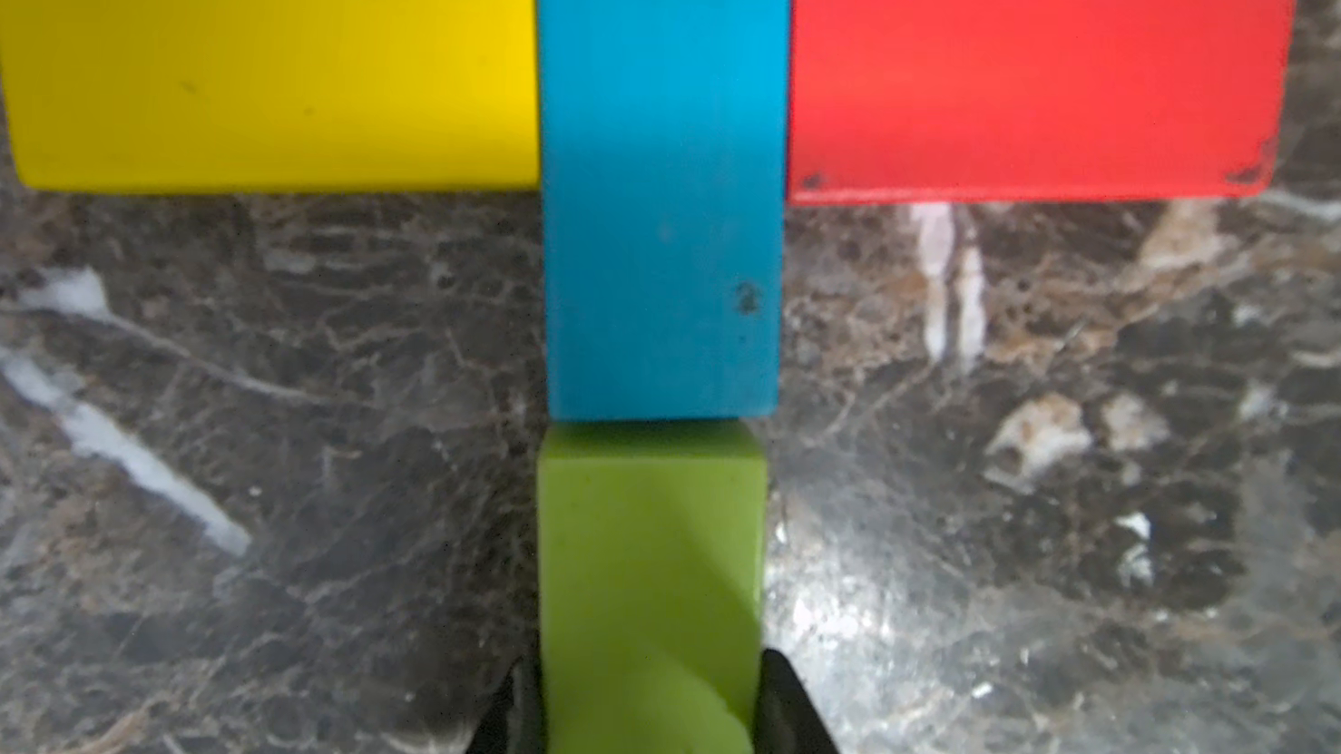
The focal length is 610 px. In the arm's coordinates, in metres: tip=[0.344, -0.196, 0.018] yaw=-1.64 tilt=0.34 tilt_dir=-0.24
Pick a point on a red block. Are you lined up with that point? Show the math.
Red block: at (1033, 64)
Spot straight below the gripper: (637, 678)
Error right in the picture: about 0.047 m
Error up in the picture: about 0.082 m
Picture right, in the arm's axes = (cos(yaw), sin(yaw)) = (cos(-1.64), sin(-1.64)) = (-0.069, -0.998)
Picture up, in the arm's axes = (-sin(yaw), cos(yaw)) = (0.998, -0.069)
Move = error right * picture right + error up * picture up = 0.047 * (-0.069, -0.998) + 0.082 * (0.998, -0.069) = (0.079, -0.053) m
Goal = tip + move = (0.344, -0.196) + (0.079, -0.053) = (0.423, -0.249) m
Distance to move = sqrt(0.079^2 + (-0.053)^2) = 0.095 m
Lined up (within 0.02 m)? 0.095 >= 0.02, so no
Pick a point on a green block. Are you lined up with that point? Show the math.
Green block: at (652, 523)
Spot straight below the gripper: (637, 678)
Error right in the picture: about 0.002 m
Error up in the picture: about 0.029 m
Picture right, in the arm's axes = (cos(yaw), sin(yaw)) = (cos(-1.64), sin(-1.64)) = (-0.069, -0.998)
Picture up, in the arm's axes = (-sin(yaw), cos(yaw)) = (0.998, -0.069)
Move = error right * picture right + error up * picture up = 0.002 * (-0.069, -0.998) + 0.029 * (0.998, -0.069) = (0.029, -0.004) m
Goal = tip + move = (0.344, -0.196) + (0.029, -0.004) = (0.373, -0.200) m
Distance to move = sqrt(0.029^2 + (-0.004)^2) = 0.029 m
Lined up (within 0.02 m)? 0.029 >= 0.02, so no
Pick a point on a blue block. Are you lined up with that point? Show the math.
Blue block: at (661, 116)
Spot straight below the gripper: (637, 678)
Error right in the picture: about 0.003 m
Error up in the picture: about 0.076 m
Picture right, in the arm's axes = (cos(yaw), sin(yaw)) = (cos(-1.64), sin(-1.64)) = (-0.069, -0.998)
Picture up, in the arm's axes = (-sin(yaw), cos(yaw)) = (0.998, -0.069)
Move = error right * picture right + error up * picture up = 0.003 * (-0.069, -0.998) + 0.076 * (0.998, -0.069) = (0.076, -0.008) m
Goal = tip + move = (0.344, -0.196) + (0.076, -0.008) = (0.420, -0.204) m
Distance to move = sqrt(0.076^2 + (-0.008)^2) = 0.076 m
Lined up (within 0.02 m)? 0.076 >= 0.02, so no
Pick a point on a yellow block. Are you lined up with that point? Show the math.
Yellow block: at (262, 42)
Spot straight below the gripper: (637, 678)
Error right in the picture: about -0.042 m
Error up in the picture: about 0.084 m
Picture right, in the arm's axes = (cos(yaw), sin(yaw)) = (cos(-1.64), sin(-1.64)) = (-0.069, -0.998)
Picture up, in the arm's axes = (-sin(yaw), cos(yaw)) = (0.998, -0.069)
Move = error right * picture right + error up * picture up = -0.042 * (-0.069, -0.998) + 0.084 * (0.998, -0.069) = (0.087, 0.036) m
Goal = tip + move = (0.344, -0.196) + (0.087, 0.036) = (0.431, -0.160) m
Distance to move = sqrt(0.087^2 + 0.036^2) = 0.094 m
Lined up (within 0.02 m)? 0.094 >= 0.02, so no
